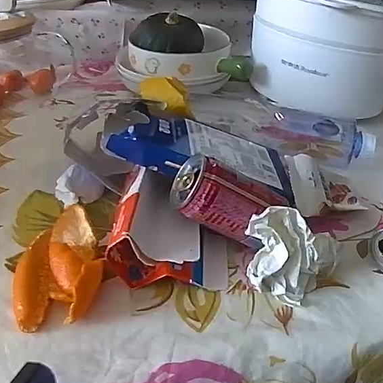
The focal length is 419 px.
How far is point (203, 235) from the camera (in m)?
0.364
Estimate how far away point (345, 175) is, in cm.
45.5
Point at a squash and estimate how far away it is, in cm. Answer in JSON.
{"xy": [167, 34], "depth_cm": 50.2}
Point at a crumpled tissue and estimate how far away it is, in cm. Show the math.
Pixel: (284, 251)
Edge pixels: (255, 288), (307, 224)
Span in pixels = sqrt((307 - 255)**2 + (288 - 224)**2) = 82 px
Physical span ~ 5.9 cm
Distance from the camera = focal length * physical span / span in pixels = 419 * 5.9 / 82 = 30.1 cm
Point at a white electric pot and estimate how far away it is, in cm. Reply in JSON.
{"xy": [324, 47], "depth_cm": 46.7}
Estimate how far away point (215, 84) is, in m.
0.543
